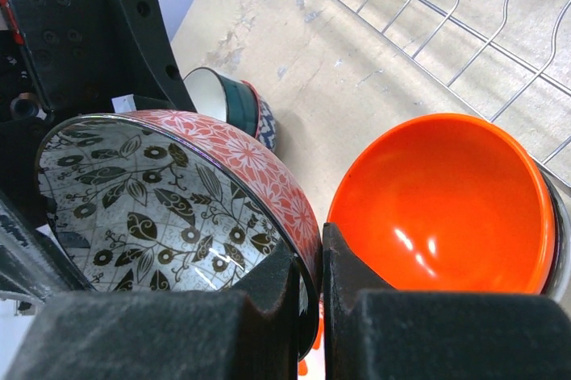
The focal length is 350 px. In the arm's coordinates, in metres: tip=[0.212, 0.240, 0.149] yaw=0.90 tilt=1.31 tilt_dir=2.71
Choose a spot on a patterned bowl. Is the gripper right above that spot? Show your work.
Patterned bowl: pixel (177, 202)
Spot straight below the gripper: (392, 248)
Gap right in the picture ≈ -0.042 m
Gap up in the picture ≈ 0.011 m
Picture right, in the arm's axes = (cos(yaw), sin(yaw)) = (cos(0.90), sin(0.90)) = (0.622, 0.783)
Picture up, in the arm's axes = (-sin(yaw), cos(yaw)) = (-0.783, 0.622)
Move = gap right * picture right + gap up * picture up = -0.042 * (0.622, 0.783) + 0.011 * (-0.783, 0.622) = (-0.035, -0.026) m
Goal = tip + move = (0.212, 0.240) + (-0.035, -0.026) = (0.177, 0.214) m
Distance to move = sqrt((-0.035)^2 + (-0.026)^2) = 0.044 m
Lined up (within 0.02 m)? 0.044 >= 0.02, so no
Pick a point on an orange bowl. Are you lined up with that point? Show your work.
Orange bowl: pixel (441, 214)
Spot straight below the gripper: (392, 248)
Gap right in the picture ≈ 0.028 m
Gap up in the picture ≈ 0.016 m
Picture right, in the arm's axes = (cos(yaw), sin(yaw)) = (cos(0.90), sin(0.90)) = (0.622, 0.783)
Picture up, in the arm's axes = (-sin(yaw), cos(yaw)) = (-0.783, 0.622)
Move = gap right * picture right + gap up * picture up = 0.028 * (0.622, 0.783) + 0.016 * (-0.783, 0.622) = (0.005, 0.032) m
Goal = tip + move = (0.212, 0.240) + (0.005, 0.032) = (0.217, 0.272) m
Distance to move = sqrt(0.005^2 + 0.032^2) = 0.032 m
Lined up (within 0.02 m)? 0.032 >= 0.02, so no
